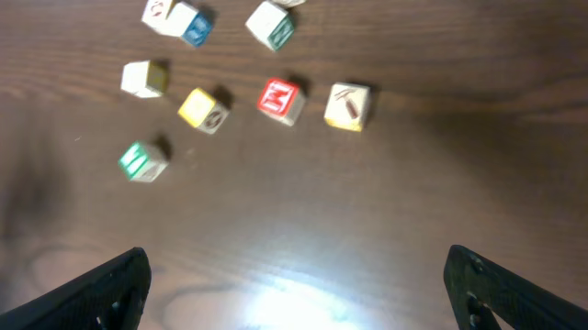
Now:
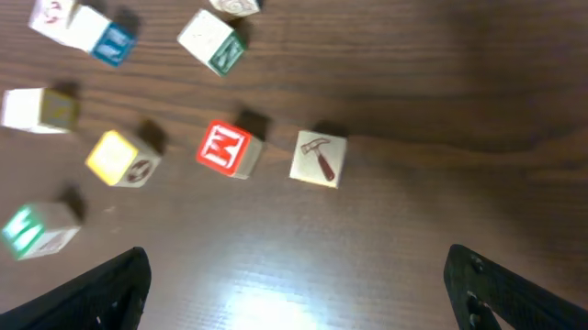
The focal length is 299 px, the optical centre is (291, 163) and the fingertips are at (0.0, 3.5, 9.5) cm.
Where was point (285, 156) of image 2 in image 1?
[321, 108]
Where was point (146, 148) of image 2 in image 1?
[219, 104]
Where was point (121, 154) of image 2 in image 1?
[204, 103]
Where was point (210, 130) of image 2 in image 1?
[267, 86]
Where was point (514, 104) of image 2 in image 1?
[506, 64]
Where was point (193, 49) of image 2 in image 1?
[255, 30]
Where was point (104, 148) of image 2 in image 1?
[191, 100]
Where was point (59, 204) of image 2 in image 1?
[154, 147]
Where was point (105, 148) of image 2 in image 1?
[192, 100]
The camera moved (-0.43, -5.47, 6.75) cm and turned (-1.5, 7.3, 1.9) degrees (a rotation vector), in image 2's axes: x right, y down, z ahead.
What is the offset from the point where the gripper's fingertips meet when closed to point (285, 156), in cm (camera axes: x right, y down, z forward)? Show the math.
Match in image 1: (321, 108)
Lens distortion: small
With the camera's turn undone = (321, 108) rotated by (1.5, -7.3, -1.9) degrees = (281, 100)
Disparity in y = 100 - 156 = -56 px
Pixels from centre = 100 - 163 = -63 px
Depth = (focal length * move down - pixels from centre * move ahead) / disparity = (299 * (-5.47) - (-63) * 6.75) / (-56) = (-1635.53 - (-425.25)) / (-56) = -1210.28 / (-56) = 21.6 cm
Right of the camera = (x - centre x) * depth / focal length = (285 - 291) * 21.6 / 299 = -0.4 cm
Down from the camera = (y - centre y) * depth / focal length = (156 - 163) * 21.6 / 299 = -0.5 cm
Offset = (right, down, depth) - fingertips = (-0.4, -0.5, 21.6) - (0.0, 3.5, 9.5) = (-0.4, -4.0, 12.1) cm
Would closing now pinch that exact spot? no
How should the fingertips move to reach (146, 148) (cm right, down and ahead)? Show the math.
Match in image 1: (219, 104)
Lens distortion: small
With the camera's turn undone = (219, 104) rotated by (1.5, -7.3, -1.9) degrees = (174, 96)
Disparity in y = 96 - 148 = -52 px
Pixels from centre = 96 - 163 = -67 px
Depth = (focal length * move down - pixels from centre * move ahead) / disparity = (299 * (-5.47) - (-67) * 6.75) / (-52) = (-1635.53 - (-452.25)) / (-52) = -1183.28 / (-52) = 22.8 cm
Right of the camera = (x - centre x) * depth / focal length = (146 - 291) * 22.8 / 299 = -11.1 cm
Down from the camera = (y - centre y) * depth / focal length = (148 - 163) * 22.8 / 299 = -1.1 cm
Offset = (right, down, depth) - fingertips = (-11.1, -1.1, 22.8) - (0.0, 3.5, 9.5) = (-11.1, -4.6, 13.3) cm
Would closing now pinch that exact spot? no
